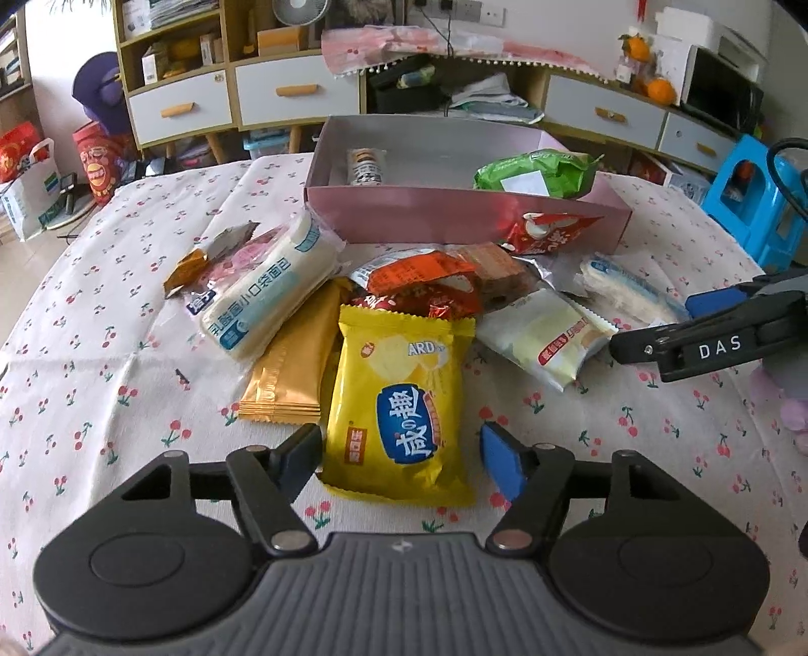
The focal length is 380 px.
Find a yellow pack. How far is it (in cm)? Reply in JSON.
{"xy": [394, 422], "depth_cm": 14.3}
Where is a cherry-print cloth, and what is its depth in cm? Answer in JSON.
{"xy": [110, 379], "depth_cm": 17.3}
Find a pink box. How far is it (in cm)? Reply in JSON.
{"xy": [427, 201], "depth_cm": 23.4}
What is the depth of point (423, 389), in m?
0.152
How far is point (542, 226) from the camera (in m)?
0.219
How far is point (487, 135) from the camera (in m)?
0.372
